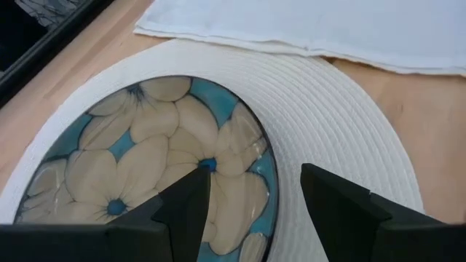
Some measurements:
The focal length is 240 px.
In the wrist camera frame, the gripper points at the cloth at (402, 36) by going up.
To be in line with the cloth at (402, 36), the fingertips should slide 135 millimetres to the right.
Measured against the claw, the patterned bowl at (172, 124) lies left.
